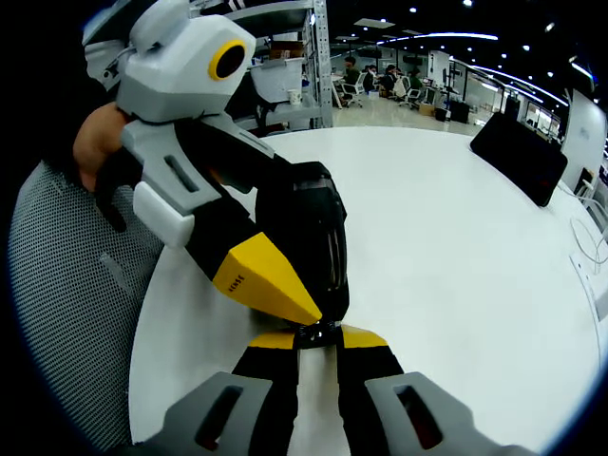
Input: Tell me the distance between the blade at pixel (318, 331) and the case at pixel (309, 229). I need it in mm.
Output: 65 mm.
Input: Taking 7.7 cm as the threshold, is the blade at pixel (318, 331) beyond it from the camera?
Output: Yes.
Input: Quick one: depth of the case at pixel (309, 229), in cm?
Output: 8.8 cm.
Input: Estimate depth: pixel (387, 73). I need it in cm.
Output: 366.7 cm.
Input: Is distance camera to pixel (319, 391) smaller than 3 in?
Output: No.
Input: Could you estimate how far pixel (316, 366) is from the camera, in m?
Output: 0.105 m.
